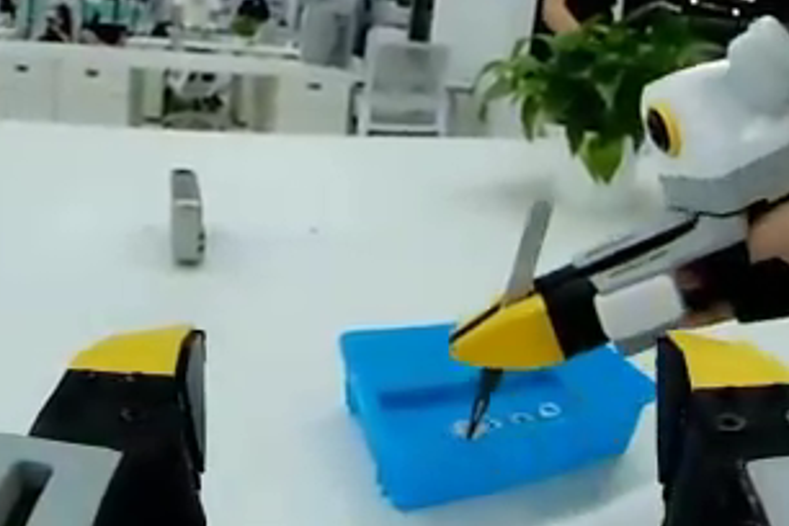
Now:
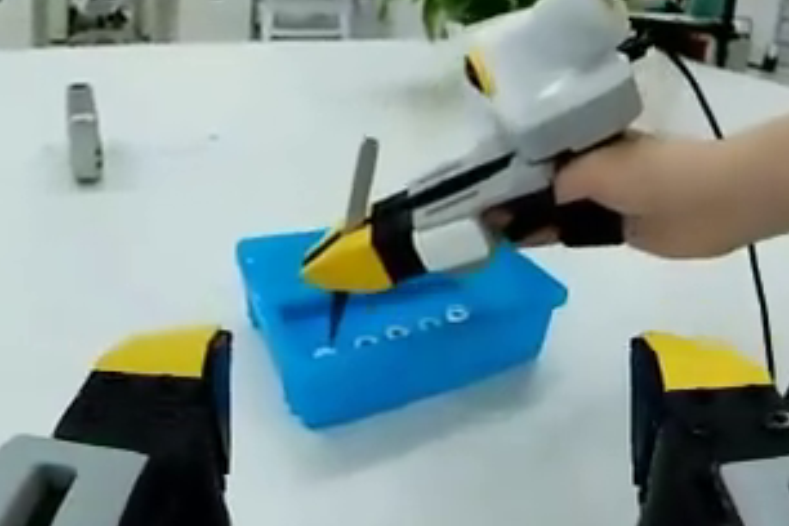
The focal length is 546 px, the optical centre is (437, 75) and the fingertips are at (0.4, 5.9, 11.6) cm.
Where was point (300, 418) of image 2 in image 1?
[390, 500]
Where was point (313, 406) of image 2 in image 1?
[404, 488]
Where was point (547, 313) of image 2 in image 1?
[636, 412]
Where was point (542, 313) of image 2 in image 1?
[631, 412]
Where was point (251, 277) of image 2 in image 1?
[353, 366]
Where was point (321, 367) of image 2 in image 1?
[416, 453]
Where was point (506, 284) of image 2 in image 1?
[599, 382]
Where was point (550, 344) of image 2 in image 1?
[636, 443]
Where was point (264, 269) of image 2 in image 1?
[367, 359]
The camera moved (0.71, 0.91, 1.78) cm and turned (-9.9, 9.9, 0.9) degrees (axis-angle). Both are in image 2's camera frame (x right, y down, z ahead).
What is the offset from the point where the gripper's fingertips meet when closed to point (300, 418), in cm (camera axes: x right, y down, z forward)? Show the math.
Match in image 1: (390, 500)
Lens distortion: too large to triangulate
Depth ≈ 22.6 cm
Right of the camera ≈ -6.8 cm
Down from the camera ≈ 17.0 cm
Offset = (right, down, depth) - fingertips = (-6.8, 17.0, 22.6) - (0.4, 5.9, 11.6) = (-7.2, 11.1, 11.0) cm
Would the fingertips close on that exact spot? no
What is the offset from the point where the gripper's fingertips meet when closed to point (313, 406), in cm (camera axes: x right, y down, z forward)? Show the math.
Match in image 1: (404, 488)
Lens distortion: too large to triangulate
Depth ≈ 21.8 cm
Right of the camera ≈ -5.8 cm
Down from the camera ≈ 15.5 cm
Offset = (right, down, depth) - fingertips = (-5.8, 15.5, 21.8) - (0.4, 5.9, 11.6) = (-6.2, 9.6, 10.2) cm
Would the fingertips close on that exact spot? no
